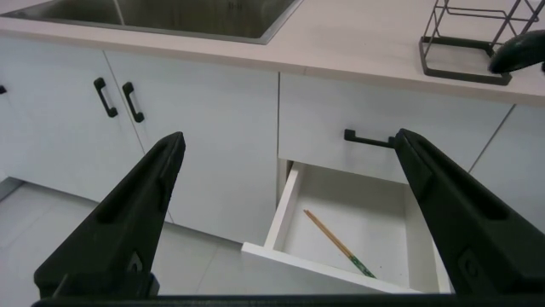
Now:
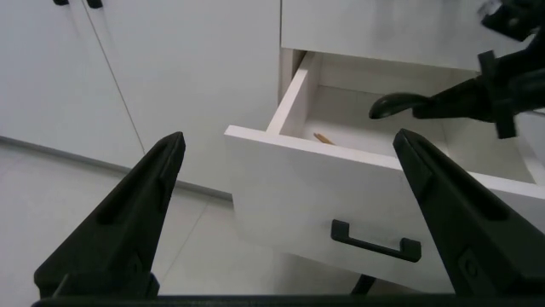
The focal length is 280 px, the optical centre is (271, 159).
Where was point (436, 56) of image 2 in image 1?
[387, 174]
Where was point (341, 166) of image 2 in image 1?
[316, 275]
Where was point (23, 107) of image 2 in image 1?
[67, 171]
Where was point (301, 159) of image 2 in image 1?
[291, 269]
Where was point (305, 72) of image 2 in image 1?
[296, 173]
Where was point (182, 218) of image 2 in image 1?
[198, 260]
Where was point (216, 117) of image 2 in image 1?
[228, 193]
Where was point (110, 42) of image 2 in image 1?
[147, 140]
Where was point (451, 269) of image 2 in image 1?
on the gripper
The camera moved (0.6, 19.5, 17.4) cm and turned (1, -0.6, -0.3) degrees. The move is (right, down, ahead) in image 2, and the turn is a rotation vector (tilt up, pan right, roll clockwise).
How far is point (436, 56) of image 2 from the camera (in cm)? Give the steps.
Same point in image 1: (387, 174)
Lens distortion: small
Corrected for the turn = (387, 174) rotated by (-1, 0.6, 0.3) degrees = (390, 180)
Disparity in y = 180 - 56 = 124 px
Pixels from centre = 180 - 159 = 21 px
Depth = (focal length * move down - pixels from centre * move ahead) / disparity = (280 * 19.5 - 21 * 17.4) / 124 = (5460 - 365.4) / 124 = 5094.6 / 124 = 41.1 cm
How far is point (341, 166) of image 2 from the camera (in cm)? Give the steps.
Same point in image 1: (316, 275)
Lens distortion: small
Corrected for the turn = (316, 275) rotated by (-1, 0.6, 0.3) degrees = (319, 281)
Disparity in y = 281 - 166 = 115 px
Pixels from centre = 281 - 159 = 122 px
Depth = (focal length * move down - pixels from centre * move ahead) / disparity = (280 * 19.5 - 122 * 17.4) / 115 = (5460 - 2122.8) / 115 = 3337.2 / 115 = 29.0 cm
